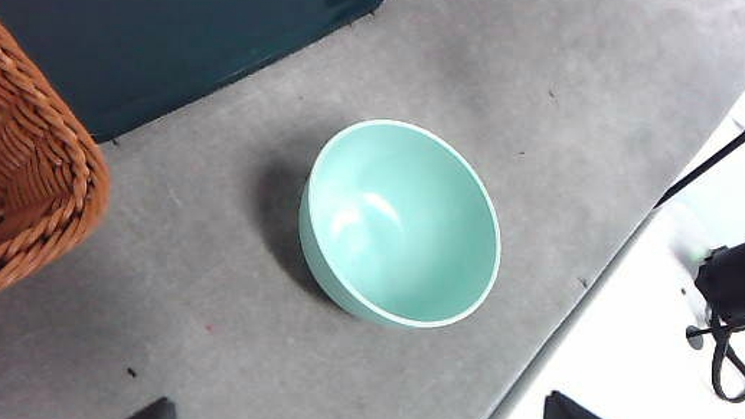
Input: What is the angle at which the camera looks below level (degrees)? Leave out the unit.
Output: 52
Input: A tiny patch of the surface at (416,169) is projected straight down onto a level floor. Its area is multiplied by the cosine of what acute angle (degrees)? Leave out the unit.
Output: 65
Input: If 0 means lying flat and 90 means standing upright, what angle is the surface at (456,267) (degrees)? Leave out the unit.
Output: 65
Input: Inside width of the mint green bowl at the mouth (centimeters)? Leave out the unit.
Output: 11.5
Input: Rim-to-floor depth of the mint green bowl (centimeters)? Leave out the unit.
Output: 5.5
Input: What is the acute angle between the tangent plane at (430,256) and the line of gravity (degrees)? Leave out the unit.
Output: 44
